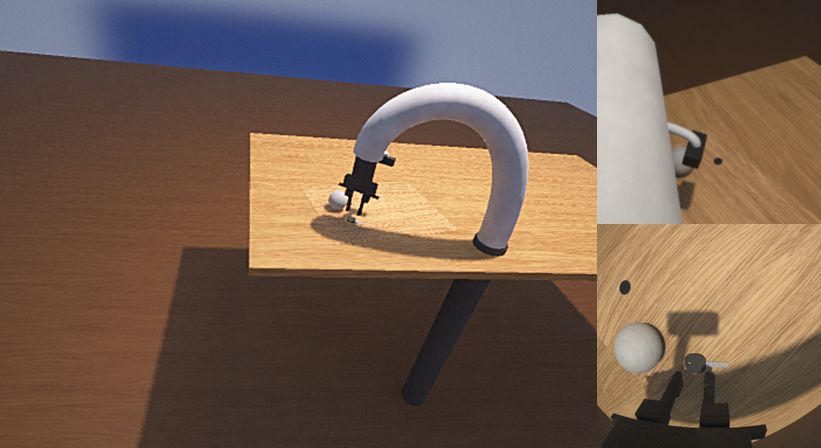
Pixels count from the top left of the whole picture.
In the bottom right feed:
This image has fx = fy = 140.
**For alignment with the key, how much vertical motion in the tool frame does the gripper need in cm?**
Up: 0.5 cm

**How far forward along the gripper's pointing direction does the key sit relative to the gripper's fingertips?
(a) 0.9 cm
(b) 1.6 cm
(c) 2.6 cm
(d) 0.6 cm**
c

